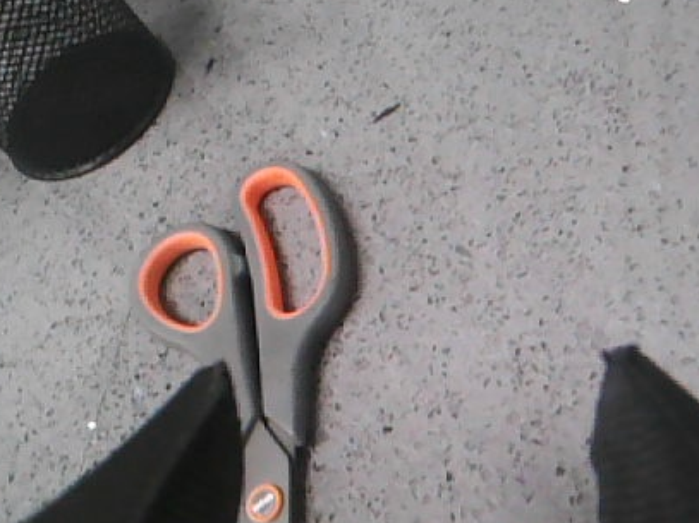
> Does the camera see pixel <442, 6> from a shorter distance than pixel <553, 249>? True or false?
False
> Estimate, in the real 3D scene, the distance from pixel <131, 376> to pixel <553, 249>.
0.149 metres
> Please tell me the depth of pixel <402, 234> as seen from the camera.
0.282 metres
> what depth is pixel <650, 206> at
0.250 metres
> Straight-line distance, pixel <267, 300> to pixel <442, 6>?
0.141 metres
> What's the camera depth reading for pixel <131, 376>?
0.299 metres
